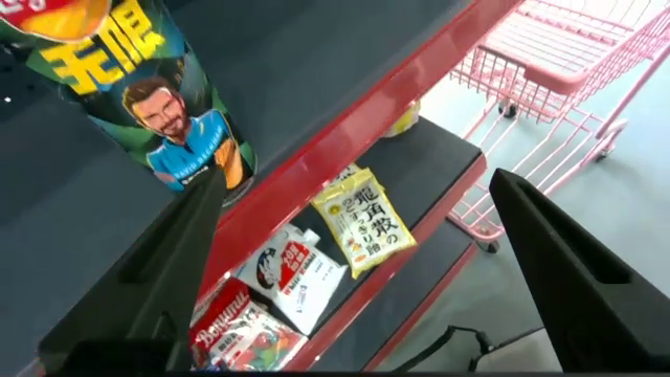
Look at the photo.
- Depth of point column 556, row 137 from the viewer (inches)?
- approx. 49 in
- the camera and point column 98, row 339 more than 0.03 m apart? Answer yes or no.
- yes
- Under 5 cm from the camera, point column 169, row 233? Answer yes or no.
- no
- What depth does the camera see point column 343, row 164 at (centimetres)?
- approx. 30 cm
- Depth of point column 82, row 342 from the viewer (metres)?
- approx. 0.06 m
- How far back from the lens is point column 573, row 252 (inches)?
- approx. 4 in
